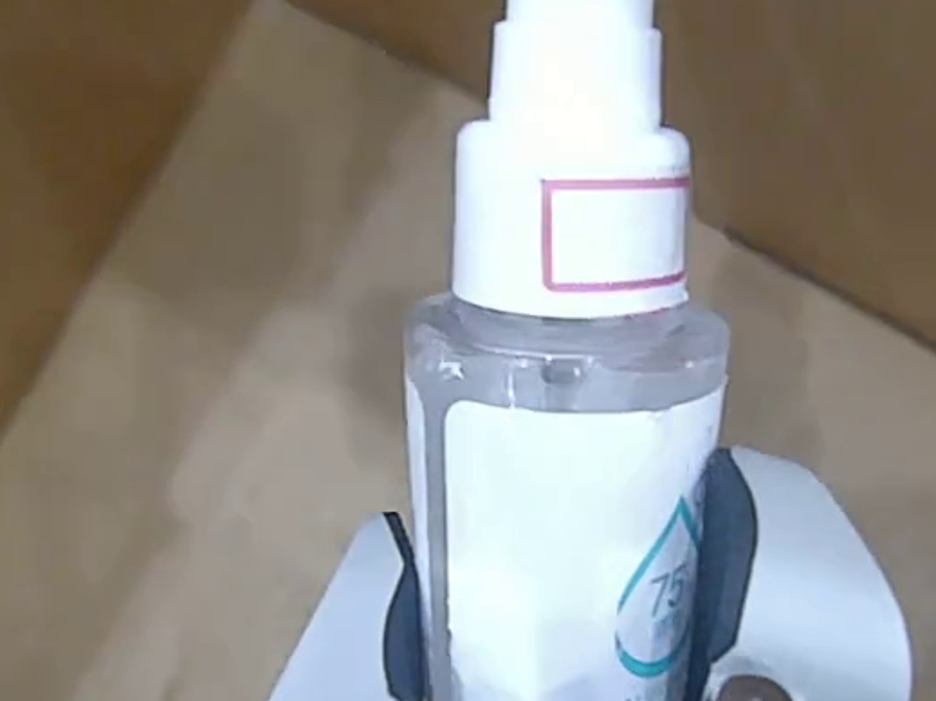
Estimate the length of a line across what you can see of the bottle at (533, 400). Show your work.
True size ≈ 3.5 cm
Edges: (406, 400), (722, 400)
Size in pixels = 722 - 406 = 316 px
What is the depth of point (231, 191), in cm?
18.3
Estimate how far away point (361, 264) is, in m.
0.180
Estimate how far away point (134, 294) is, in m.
0.183
